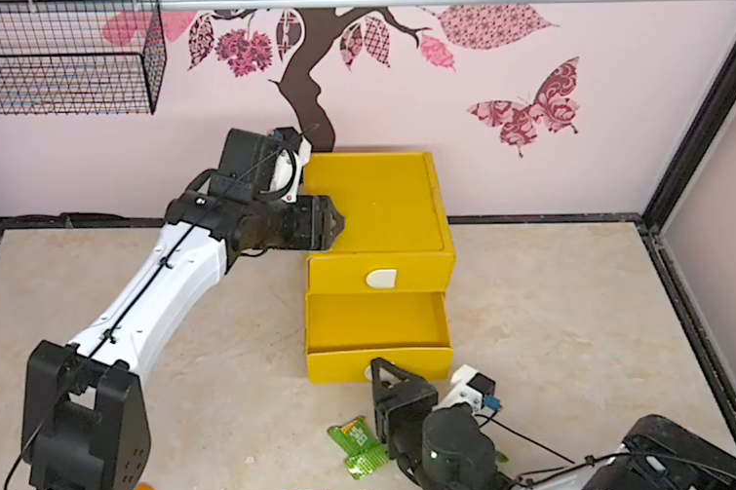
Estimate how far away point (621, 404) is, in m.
0.997
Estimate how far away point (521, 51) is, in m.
1.033
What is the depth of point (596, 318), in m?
1.109
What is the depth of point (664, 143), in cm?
117.7
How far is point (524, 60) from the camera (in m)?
1.054
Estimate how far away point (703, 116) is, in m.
1.093
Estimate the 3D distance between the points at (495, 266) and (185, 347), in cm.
52.8
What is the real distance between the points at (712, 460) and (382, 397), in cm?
36.6
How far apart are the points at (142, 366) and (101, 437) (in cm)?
6.9
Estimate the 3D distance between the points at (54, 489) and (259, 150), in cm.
38.9
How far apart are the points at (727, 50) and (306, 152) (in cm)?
66.0
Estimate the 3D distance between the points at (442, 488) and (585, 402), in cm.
37.4
